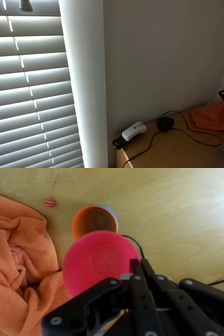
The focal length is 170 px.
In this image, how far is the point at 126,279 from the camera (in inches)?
5.32

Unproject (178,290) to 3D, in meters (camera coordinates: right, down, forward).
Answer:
(0.040, 0.023, 0.104)

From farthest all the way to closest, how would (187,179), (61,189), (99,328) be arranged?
(61,189) → (187,179) → (99,328)

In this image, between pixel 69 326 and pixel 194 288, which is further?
pixel 194 288

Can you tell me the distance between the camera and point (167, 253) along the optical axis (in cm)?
39.7

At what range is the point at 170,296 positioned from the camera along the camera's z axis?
9.9cm

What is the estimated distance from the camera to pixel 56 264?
1.362 ft

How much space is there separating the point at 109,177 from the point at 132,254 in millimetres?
234

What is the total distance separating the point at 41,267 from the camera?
405mm

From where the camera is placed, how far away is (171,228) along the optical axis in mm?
376

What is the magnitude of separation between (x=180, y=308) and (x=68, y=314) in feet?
0.188

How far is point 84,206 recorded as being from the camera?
373 mm

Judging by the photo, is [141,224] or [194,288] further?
[141,224]

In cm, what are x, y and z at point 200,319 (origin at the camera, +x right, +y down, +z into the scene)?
(4.0, 3.0, 7.8)

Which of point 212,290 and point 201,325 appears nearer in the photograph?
point 201,325

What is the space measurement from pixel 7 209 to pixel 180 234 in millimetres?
386

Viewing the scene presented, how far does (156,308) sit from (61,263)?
14.28 inches

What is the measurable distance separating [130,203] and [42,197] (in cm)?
19.3

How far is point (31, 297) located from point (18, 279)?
0.160 feet

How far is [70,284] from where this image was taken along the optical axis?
169mm

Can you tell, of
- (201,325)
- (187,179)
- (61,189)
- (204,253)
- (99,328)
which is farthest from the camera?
(204,253)

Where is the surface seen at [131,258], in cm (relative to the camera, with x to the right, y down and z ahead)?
(1.9, 0.7, 16.7)

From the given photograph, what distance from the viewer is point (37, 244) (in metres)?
0.365
